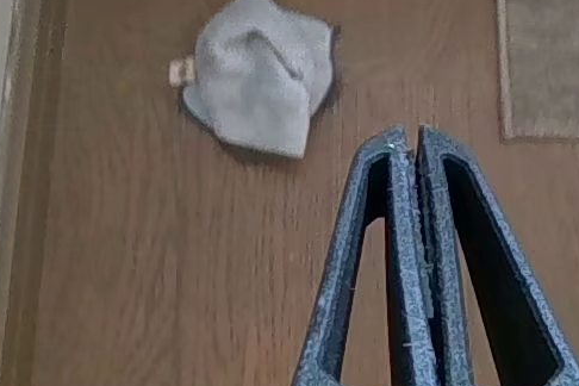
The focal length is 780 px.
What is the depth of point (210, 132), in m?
0.693
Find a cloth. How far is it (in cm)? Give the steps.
Location: (260, 69)
Endpoints: (222, 143), (281, 5)
Apparent size = √((281 - 222)² + (143 - 5)²) = 150 px
Real size ≈ 12.9 cm
Depth = focal length × real size / apparent size = 780 × 12.9 / 150 = 67.1 cm
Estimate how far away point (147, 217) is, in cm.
67.7
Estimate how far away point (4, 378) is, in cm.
60.0
